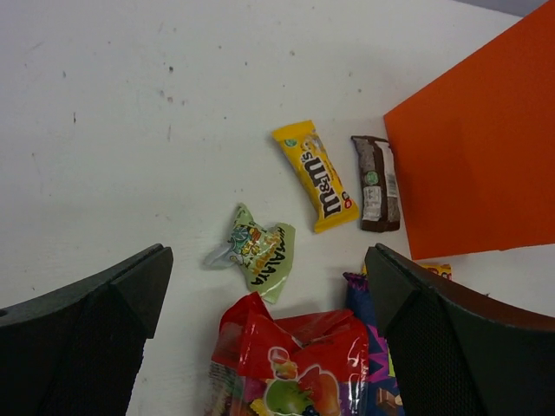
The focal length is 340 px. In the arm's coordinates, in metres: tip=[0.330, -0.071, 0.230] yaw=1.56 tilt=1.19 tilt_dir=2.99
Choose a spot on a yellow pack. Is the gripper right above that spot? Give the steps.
Yellow pack: at (299, 142)
Going straight down, the gripper lands at: (199, 299)
Offset right in the picture ≈ 0.097 m
Offset up in the picture ≈ 0.180 m
Picture right, in the arm's axes = (cos(yaw), sin(yaw)) = (cos(1.56), sin(1.56)) = (0.011, 1.000)
Picture up, in the arm's axes = (-sin(yaw), cos(yaw)) = (-1.000, 0.011)
Move = offset right × picture right + offset up × picture up = 0.097 × (0.011, 1.000) + 0.180 × (-1.000, 0.011) = (-0.179, 0.099) m
Goal = tip + move = (0.330, -0.071) + (-0.179, 0.099) = (0.151, 0.028) m
Distance to move = √((-0.179)² + 0.099²) = 0.205 m
Lined up (within 0.02 m)? 0.205 ≥ 0.02, so no
